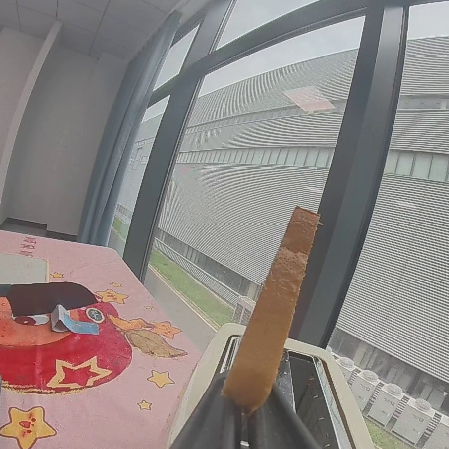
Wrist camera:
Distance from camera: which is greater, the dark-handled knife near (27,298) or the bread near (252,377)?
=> The dark-handled knife
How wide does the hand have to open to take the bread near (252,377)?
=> 1.2 centimetres
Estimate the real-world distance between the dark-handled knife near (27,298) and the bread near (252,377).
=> 48.8 centimetres
